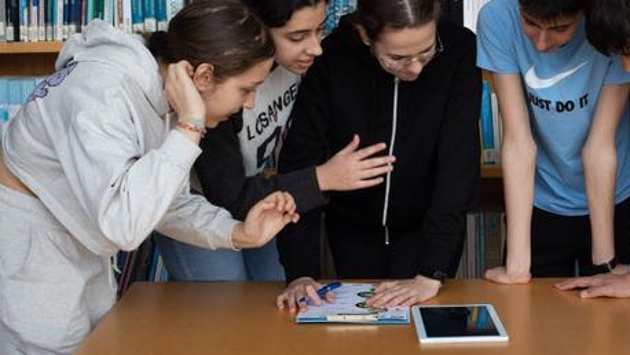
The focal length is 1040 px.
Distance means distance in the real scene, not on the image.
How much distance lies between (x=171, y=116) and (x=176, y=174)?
1.39 feet

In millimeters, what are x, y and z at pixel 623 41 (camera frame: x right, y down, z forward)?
(521, -229, 1713)

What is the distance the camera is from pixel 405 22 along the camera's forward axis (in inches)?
76.9

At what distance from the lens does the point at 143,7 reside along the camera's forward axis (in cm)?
319

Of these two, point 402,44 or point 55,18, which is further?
point 55,18

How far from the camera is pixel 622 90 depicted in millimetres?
2062

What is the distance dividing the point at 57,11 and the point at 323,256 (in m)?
1.09

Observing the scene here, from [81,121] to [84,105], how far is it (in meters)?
0.04

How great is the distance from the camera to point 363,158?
83.0 inches

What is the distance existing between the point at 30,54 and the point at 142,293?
62.7 inches

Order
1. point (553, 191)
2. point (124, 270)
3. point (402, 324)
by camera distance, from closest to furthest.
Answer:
point (402, 324), point (553, 191), point (124, 270)

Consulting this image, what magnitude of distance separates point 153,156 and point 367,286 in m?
0.59

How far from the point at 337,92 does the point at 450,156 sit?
28 centimetres

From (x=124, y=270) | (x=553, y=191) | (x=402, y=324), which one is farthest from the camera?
(x=124, y=270)

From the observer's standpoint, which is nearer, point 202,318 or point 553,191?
point 202,318

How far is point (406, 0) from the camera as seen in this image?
1952mm

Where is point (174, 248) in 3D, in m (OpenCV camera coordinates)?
(-0.32, 0.16, 2.45)

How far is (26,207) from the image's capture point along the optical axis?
6.23 ft

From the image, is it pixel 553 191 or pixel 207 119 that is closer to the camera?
pixel 207 119

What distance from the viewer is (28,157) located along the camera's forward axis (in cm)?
187

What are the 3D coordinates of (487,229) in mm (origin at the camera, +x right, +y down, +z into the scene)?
(537, 161, 3216)

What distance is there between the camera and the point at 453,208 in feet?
6.98

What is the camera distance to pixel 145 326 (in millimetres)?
1871
